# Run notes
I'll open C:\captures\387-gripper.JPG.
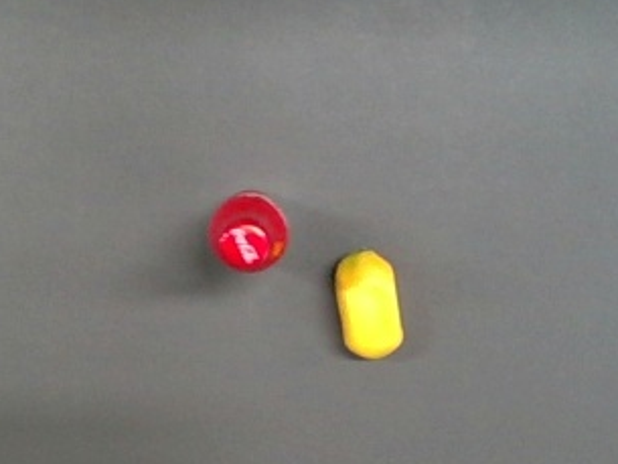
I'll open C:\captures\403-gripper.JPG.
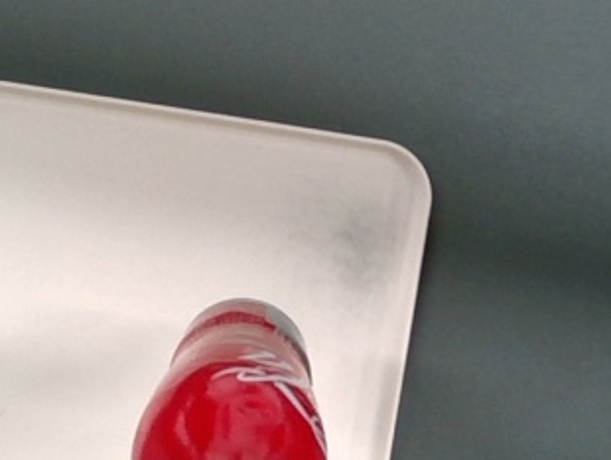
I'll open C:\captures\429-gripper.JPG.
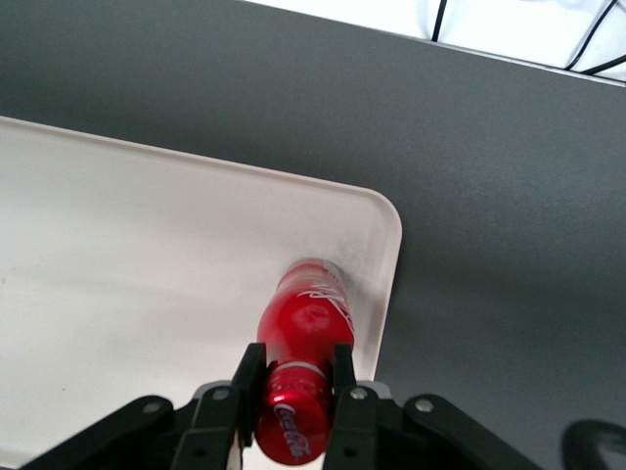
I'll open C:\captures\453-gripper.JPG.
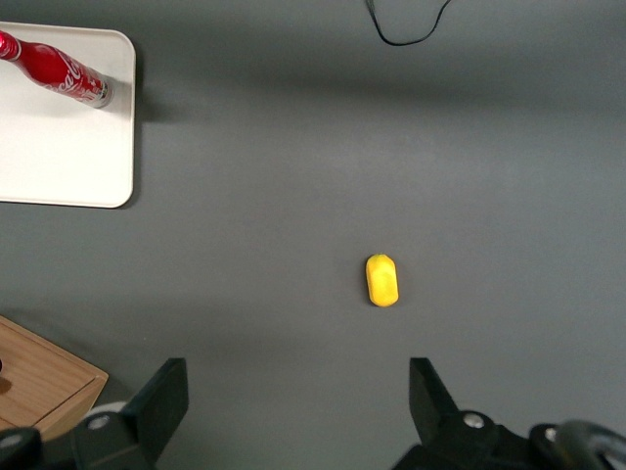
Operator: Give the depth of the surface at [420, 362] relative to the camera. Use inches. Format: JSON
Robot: {"estimate_in": 5}
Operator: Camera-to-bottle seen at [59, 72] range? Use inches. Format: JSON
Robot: {"estimate_in": 18}
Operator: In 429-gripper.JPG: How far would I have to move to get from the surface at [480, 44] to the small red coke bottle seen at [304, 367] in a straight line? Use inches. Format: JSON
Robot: {"estimate_in": 12}
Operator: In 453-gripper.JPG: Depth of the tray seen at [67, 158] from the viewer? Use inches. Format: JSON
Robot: {"estimate_in": 23}
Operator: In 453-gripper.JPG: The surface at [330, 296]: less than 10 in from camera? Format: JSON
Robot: {"estimate": false}
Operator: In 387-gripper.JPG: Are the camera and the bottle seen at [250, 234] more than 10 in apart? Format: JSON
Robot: {"estimate": true}
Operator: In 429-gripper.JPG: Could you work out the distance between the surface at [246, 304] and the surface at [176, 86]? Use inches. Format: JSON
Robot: {"estimate_in": 7}
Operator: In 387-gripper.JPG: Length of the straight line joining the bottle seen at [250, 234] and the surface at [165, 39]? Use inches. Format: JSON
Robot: {"estimate_in": 9}
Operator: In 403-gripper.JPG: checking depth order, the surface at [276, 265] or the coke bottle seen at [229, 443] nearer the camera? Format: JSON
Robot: {"estimate": "coke bottle seen at [229, 443]"}
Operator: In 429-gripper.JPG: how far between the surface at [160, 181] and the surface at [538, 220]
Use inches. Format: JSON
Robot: {"estimate_in": 12}
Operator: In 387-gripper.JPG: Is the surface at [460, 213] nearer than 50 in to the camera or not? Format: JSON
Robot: {"estimate": true}
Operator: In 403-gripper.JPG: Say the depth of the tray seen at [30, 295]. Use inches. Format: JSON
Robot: {"estimate_in": 19}
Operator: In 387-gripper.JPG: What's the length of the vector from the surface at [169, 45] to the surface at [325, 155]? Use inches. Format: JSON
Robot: {"estimate_in": 6}
